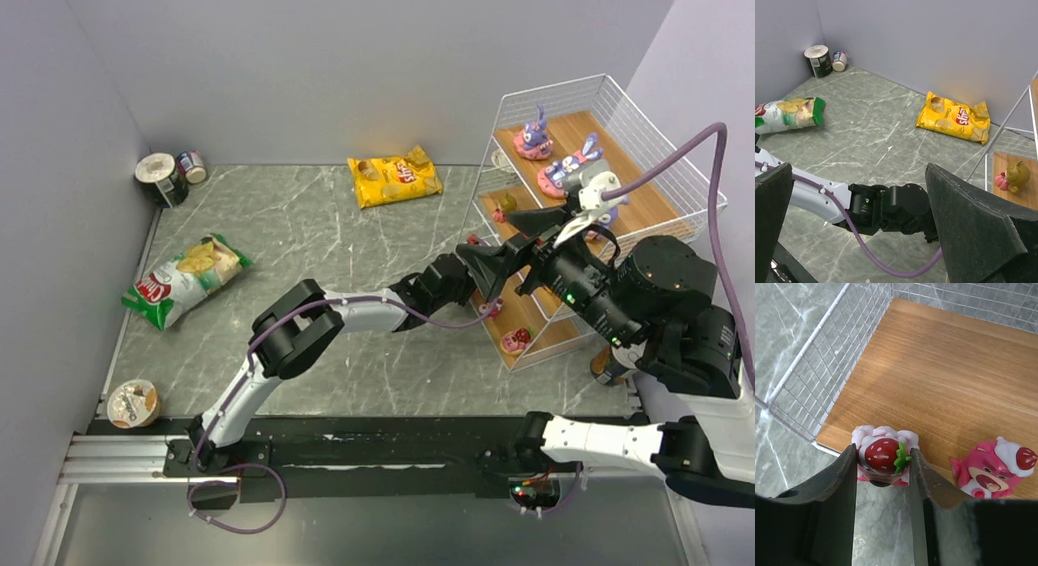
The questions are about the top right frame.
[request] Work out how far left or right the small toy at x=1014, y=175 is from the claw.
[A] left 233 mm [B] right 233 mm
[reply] [B]
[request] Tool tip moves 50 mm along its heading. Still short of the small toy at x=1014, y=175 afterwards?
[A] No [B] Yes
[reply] [B]
